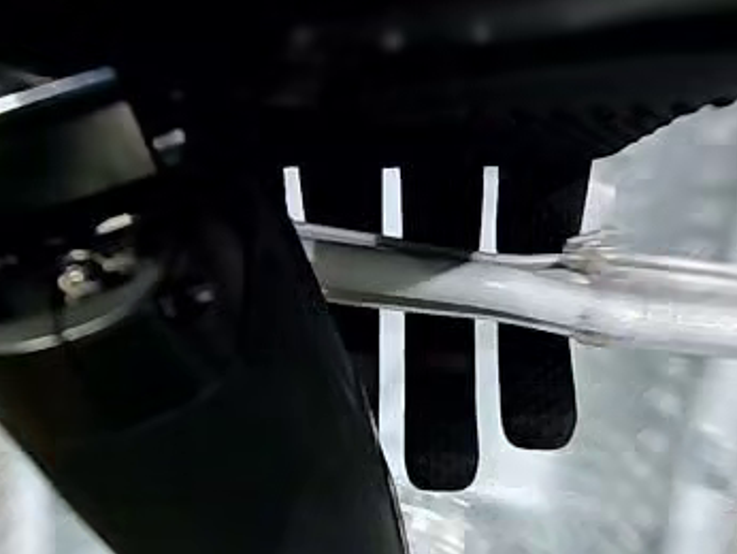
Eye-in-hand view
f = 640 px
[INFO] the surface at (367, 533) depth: 71 millimeters
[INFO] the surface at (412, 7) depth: 54 millimeters
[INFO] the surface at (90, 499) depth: 59 millimeters
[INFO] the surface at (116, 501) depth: 59 millimeters
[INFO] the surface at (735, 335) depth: 140 millimeters
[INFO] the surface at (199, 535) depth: 62 millimeters
